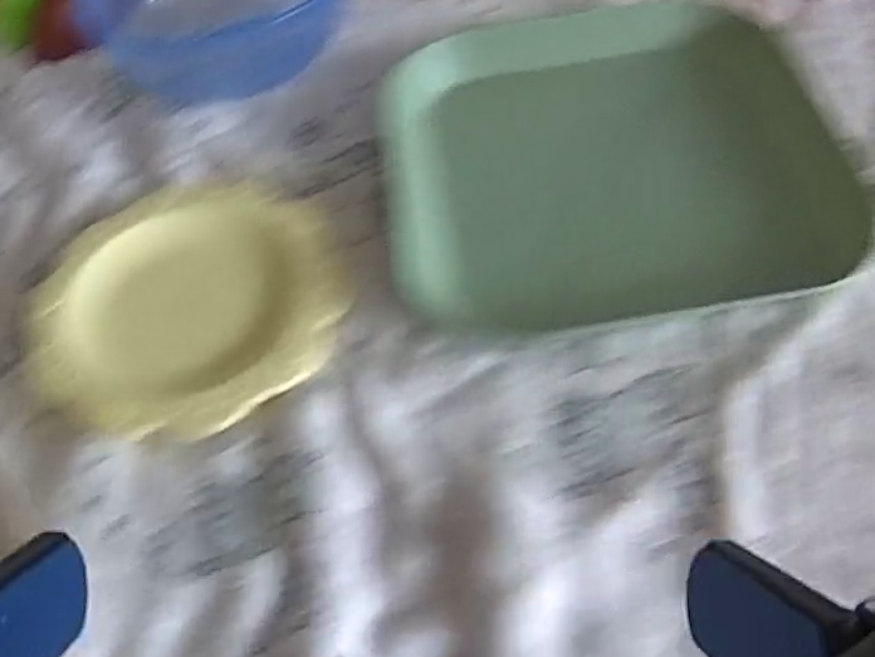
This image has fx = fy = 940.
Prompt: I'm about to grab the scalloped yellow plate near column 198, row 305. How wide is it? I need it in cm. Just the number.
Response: 9.9

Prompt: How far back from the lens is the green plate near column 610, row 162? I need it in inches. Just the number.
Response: 11.4

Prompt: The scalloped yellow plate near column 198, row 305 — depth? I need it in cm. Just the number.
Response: 28.2

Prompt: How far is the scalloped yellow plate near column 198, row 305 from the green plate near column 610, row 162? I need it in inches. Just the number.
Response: 5.4

